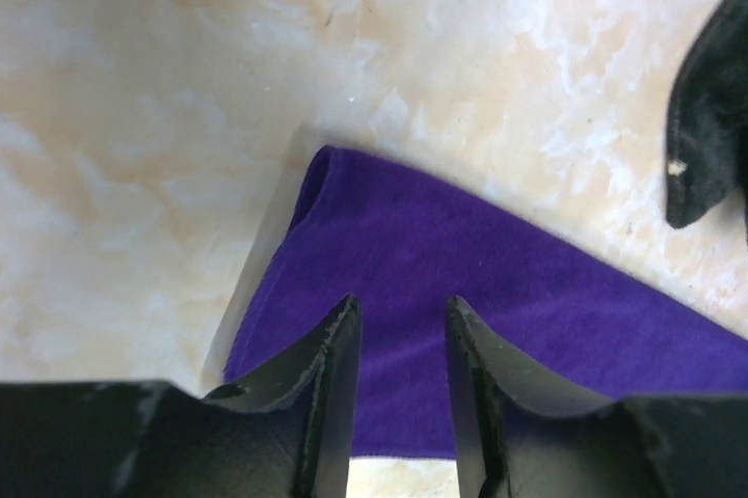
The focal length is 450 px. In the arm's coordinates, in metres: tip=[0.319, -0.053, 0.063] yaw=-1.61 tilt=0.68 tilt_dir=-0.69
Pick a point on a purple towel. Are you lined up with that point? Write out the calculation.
Purple towel: at (396, 239)
Going straight down, the gripper lands at: (354, 262)
Offset right in the image ≈ 0.018 m
Offset up in the image ≈ 0.008 m
Image right, in the arm's axes = (cos(yaw), sin(yaw)) = (cos(-1.61), sin(-1.61)) = (-0.039, -0.999)
Image up, in the arm's axes = (-sin(yaw), cos(yaw)) = (0.999, -0.039)
Move = offset right · image right + offset up · image up = 0.018 · (-0.039, -0.999) + 0.008 · (0.999, -0.039) = (0.007, -0.018) m
Target = tip + move = (0.319, -0.053) + (0.007, -0.018) = (0.326, -0.071) m
Length of the move = √(0.007² + (-0.018)²) = 0.019 m
Lined up (within 0.02 m)? 0.019 < 0.02, so yes
